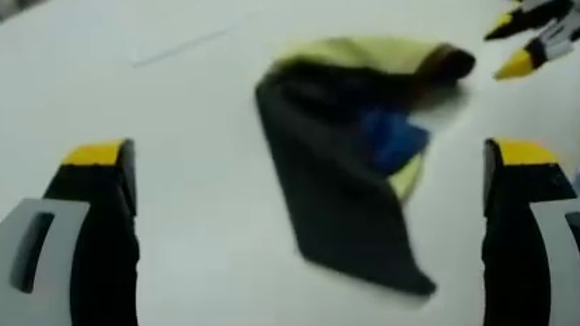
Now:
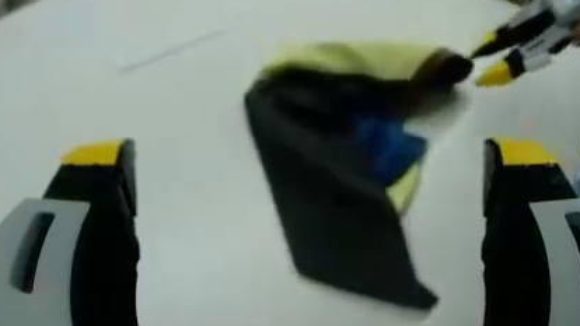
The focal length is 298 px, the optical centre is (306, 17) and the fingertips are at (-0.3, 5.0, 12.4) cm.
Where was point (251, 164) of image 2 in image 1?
[260, 155]
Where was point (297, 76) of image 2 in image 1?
[306, 69]
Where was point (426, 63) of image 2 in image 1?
[429, 58]
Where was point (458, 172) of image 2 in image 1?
[460, 163]
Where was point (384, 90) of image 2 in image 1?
[388, 83]
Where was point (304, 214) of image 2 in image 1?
[312, 206]
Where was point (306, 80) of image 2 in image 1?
[314, 74]
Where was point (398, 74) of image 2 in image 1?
[402, 69]
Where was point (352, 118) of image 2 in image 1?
[358, 110]
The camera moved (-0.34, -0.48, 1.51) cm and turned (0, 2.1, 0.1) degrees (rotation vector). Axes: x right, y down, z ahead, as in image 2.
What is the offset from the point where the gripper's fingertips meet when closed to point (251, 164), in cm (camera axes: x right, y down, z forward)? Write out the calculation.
Match in image 1: (260, 155)
Lens distortion: too large to triangulate
Depth ≈ 29.0 cm
Right of the camera ≈ -5.9 cm
Down from the camera ≈ 15.9 cm
From the fingertips = (right, down, depth) - fingertips = (-5.9, 15.9, 29.0) - (-0.3, 5.0, 12.4) = (-5.6, 10.9, 16.6) cm
Between the fingers? no
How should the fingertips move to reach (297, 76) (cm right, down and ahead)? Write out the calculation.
Match in image 1: (306, 69)
Lens distortion: small
Corrected for the turn = (306, 69) rotated by (0, -2.1, -0.1) degrees = (295, 69)
Shift in y = 69 - 76 = -7 px, too small to triangulate
Depth ≈ 35.1 cm
Right of the camera = (x - centre x) × depth / focal length = (297 - 306) × 35.1 / 298 = -1.1 cm
Down from the camera = (y - centre y) × depth / focal length = (76 - 17) × 35.1 / 298 = 6.9 cm
From the fingertips = (right, down, depth) - fingertips = (-1.1, 6.9, 35.1) - (-0.3, 5.0, 12.4) = (-0.8, 1.9, 22.7) cm
Between the fingers? no
